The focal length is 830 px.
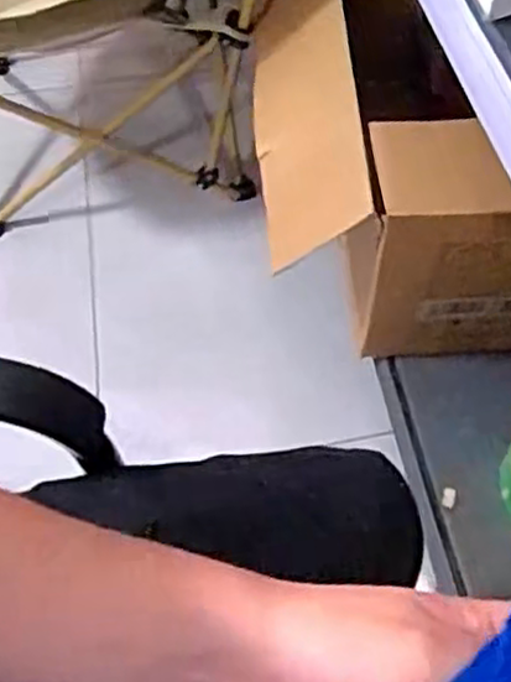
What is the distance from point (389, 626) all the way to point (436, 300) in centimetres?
65.1

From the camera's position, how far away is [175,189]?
4.460 feet

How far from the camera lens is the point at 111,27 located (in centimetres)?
109.9

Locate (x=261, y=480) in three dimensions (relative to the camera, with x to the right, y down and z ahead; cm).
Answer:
(0.7, 8.9, 58.8)

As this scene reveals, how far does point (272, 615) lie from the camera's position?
13.38 inches

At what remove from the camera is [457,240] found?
0.867 meters

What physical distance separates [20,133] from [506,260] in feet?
2.640

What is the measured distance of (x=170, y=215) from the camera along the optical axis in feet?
4.537

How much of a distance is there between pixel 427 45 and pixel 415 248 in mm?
261

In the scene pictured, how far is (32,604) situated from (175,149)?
1208 mm

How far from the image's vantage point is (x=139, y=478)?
56.8 centimetres

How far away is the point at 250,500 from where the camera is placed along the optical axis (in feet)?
1.916

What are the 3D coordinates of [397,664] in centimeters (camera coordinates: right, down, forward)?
(5.3, 11.4, 32.5)

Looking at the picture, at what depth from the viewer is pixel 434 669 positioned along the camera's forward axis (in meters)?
0.323

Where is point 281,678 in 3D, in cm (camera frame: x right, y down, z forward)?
(1.2, 12.1, 33.8)

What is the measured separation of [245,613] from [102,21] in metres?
0.937

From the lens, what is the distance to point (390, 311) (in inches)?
37.99
